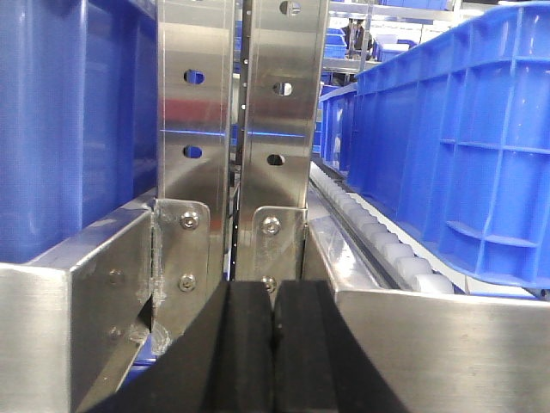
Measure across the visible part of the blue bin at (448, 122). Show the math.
Physical size ≈ 16.1 cm
Edges: (448, 32), (448, 263)
Size in pixels = 263 - 32 = 231 px
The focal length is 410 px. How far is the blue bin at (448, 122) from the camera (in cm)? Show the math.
Distance = focal length · physical size / size in pixels = 410 · 16.1 / 231 = 28.6 cm
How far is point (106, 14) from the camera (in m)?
0.252
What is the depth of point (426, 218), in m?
0.304
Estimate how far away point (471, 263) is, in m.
0.258
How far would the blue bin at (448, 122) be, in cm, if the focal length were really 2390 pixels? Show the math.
Distance = focal length · physical size / size in pixels = 2390 · 16.1 / 231 = 166.6 cm
